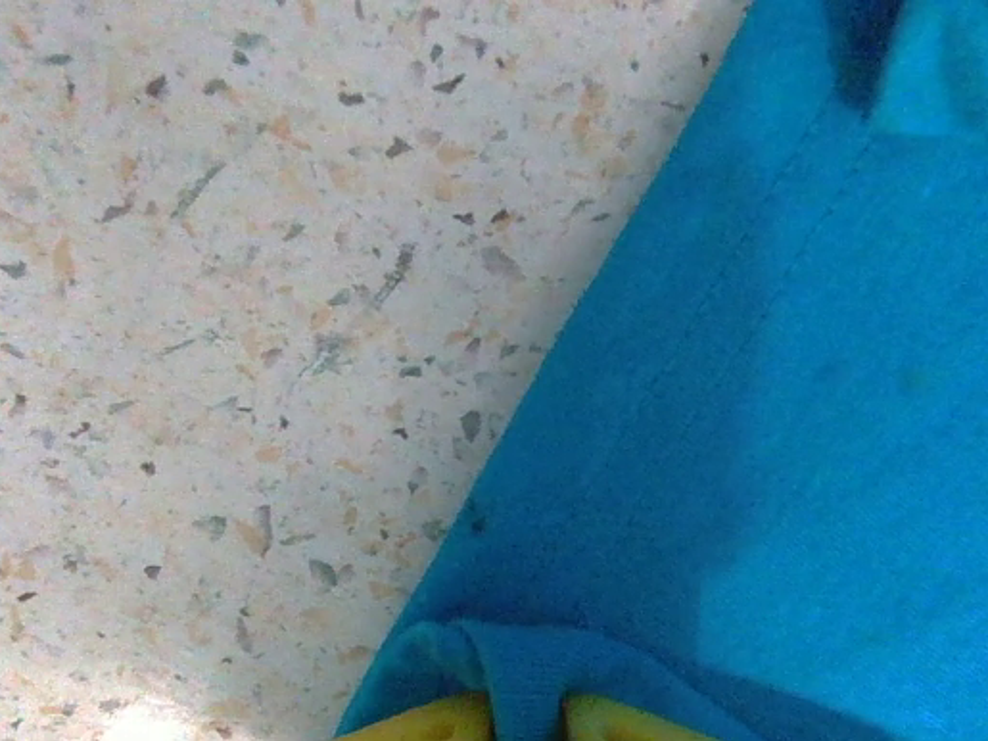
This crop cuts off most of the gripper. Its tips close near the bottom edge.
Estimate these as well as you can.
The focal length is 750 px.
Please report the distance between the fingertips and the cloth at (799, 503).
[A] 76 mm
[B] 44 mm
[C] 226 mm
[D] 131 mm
[B]
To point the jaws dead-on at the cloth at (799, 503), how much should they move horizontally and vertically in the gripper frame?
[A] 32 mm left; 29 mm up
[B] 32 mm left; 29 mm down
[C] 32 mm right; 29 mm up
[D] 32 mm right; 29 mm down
[C]
